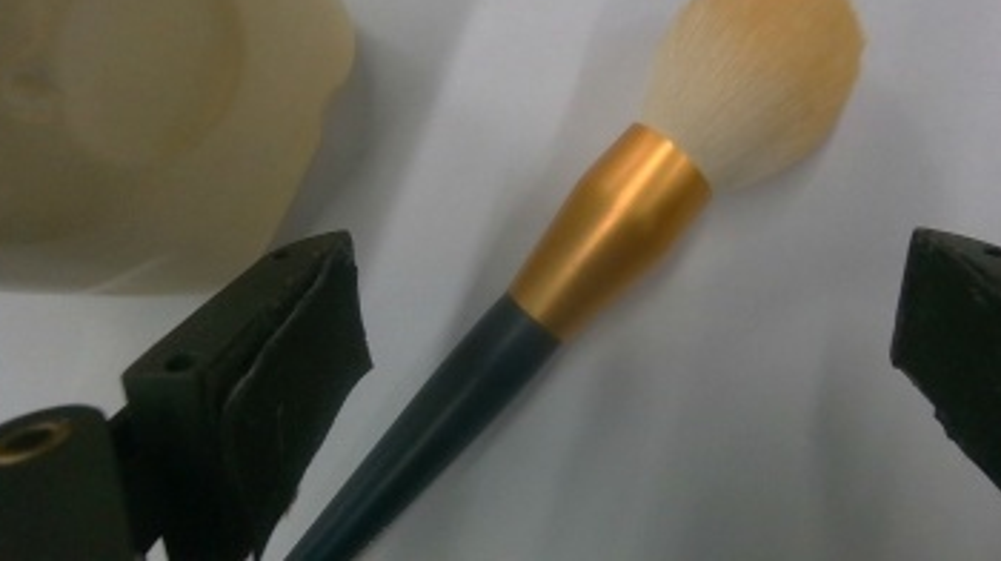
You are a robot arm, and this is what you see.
In a NumPy image array indexed as img[row, col] with row 0 at the top, is the row index of the round-headed makeup brush seen at (753, 70) larger than that of the gold ferrule seen at (642, 196)?
Answer:
No.
After the wrist spins the camera 180 degrees about its viewing axis, where does the round-headed makeup brush seen at (753, 70) appear, right or left?
Answer:
Left.
